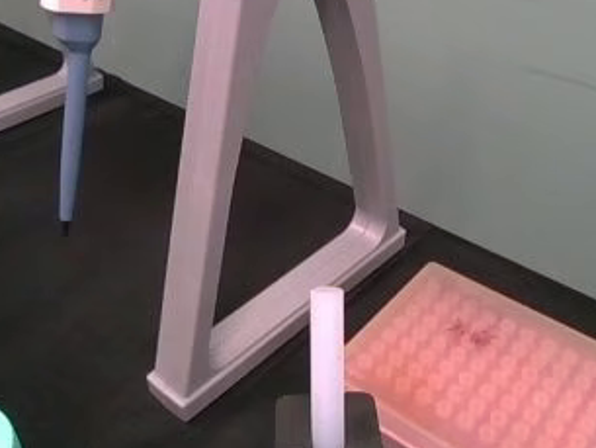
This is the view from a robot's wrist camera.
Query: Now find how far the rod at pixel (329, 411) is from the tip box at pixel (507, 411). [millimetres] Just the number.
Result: 160
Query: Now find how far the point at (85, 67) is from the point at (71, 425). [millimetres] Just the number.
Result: 158
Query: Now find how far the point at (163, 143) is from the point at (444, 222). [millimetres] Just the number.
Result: 390
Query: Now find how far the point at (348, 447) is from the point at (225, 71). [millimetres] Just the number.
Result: 160
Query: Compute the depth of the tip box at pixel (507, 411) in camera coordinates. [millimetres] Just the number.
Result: 295
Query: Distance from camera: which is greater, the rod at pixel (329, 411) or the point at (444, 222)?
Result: point at (444, 222)
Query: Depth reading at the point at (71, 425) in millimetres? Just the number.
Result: 348
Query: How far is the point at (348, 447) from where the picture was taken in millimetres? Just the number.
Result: 155
